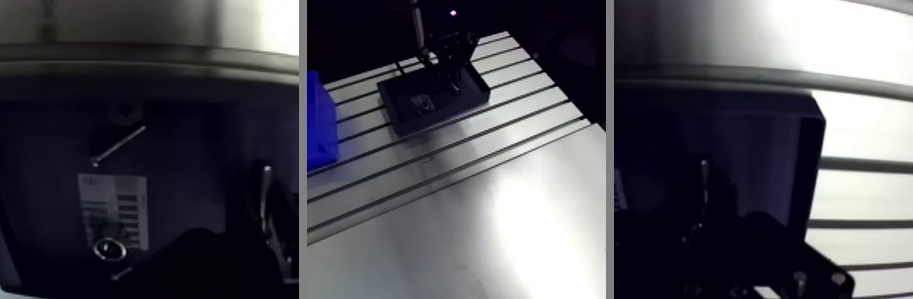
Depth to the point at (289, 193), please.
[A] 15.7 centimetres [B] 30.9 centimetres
A
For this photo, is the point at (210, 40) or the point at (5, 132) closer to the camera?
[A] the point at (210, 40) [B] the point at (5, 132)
A
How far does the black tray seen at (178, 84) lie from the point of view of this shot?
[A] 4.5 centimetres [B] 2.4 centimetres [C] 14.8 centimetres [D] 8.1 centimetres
C
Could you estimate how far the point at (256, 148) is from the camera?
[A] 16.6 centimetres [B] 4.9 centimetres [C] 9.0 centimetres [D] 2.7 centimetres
A
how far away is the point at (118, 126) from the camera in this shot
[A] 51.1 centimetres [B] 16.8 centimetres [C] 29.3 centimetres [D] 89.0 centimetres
B
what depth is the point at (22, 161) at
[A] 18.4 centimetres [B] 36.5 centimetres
A
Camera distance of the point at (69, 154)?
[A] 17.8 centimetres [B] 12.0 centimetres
A
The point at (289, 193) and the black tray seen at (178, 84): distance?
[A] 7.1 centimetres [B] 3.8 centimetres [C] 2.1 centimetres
A
